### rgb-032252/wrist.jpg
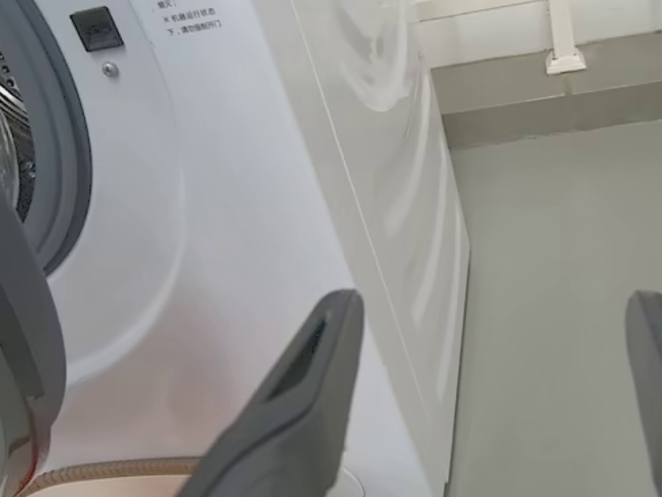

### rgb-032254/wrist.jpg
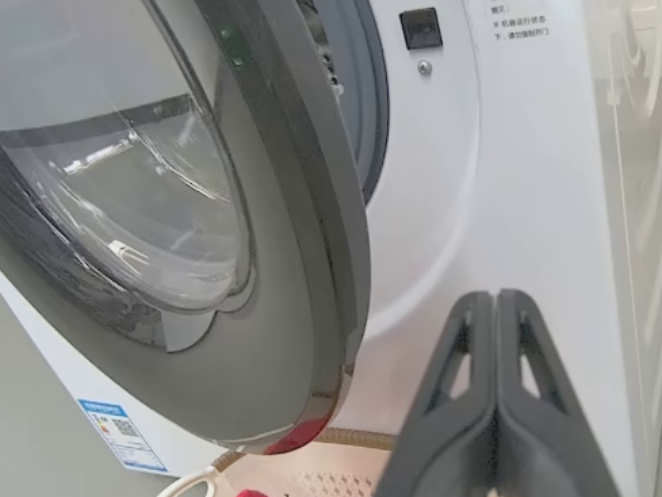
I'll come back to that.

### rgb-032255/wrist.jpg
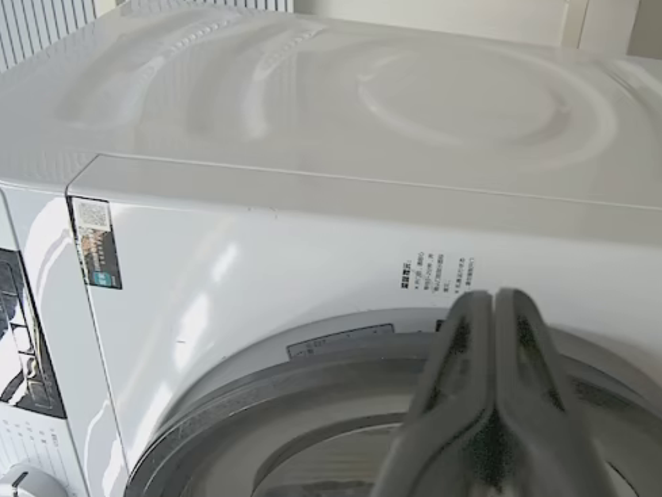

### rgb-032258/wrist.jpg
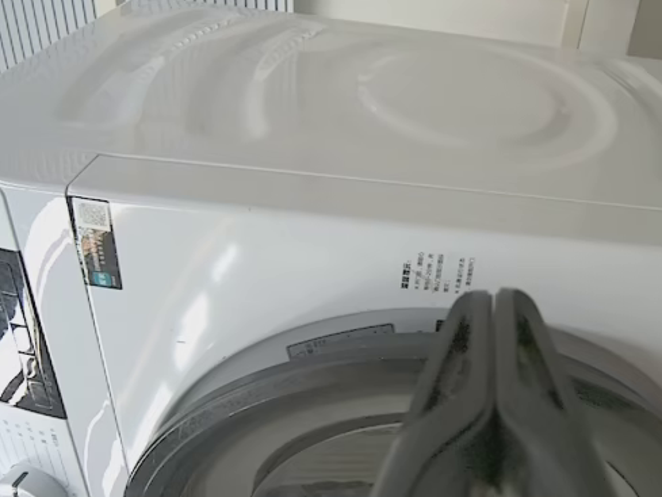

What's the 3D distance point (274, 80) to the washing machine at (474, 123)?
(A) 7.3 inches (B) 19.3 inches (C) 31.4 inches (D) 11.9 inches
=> (A)
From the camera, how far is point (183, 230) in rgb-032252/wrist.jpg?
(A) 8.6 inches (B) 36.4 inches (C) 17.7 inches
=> (C)
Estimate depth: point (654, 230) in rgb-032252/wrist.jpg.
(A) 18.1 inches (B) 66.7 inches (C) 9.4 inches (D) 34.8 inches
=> (D)
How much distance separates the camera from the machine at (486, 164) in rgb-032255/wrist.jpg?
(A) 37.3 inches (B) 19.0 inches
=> (B)
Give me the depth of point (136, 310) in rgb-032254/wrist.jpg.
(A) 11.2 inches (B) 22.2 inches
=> (B)
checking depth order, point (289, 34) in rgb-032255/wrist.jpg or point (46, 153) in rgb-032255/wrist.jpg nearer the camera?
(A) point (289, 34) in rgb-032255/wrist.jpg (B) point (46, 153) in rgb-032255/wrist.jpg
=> (B)
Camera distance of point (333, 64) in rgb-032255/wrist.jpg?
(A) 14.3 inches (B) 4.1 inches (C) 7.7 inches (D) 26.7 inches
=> (D)
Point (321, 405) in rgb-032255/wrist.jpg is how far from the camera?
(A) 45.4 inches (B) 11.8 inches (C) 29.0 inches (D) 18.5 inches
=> (D)
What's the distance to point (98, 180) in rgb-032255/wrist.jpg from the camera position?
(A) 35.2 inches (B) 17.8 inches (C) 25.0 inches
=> (B)
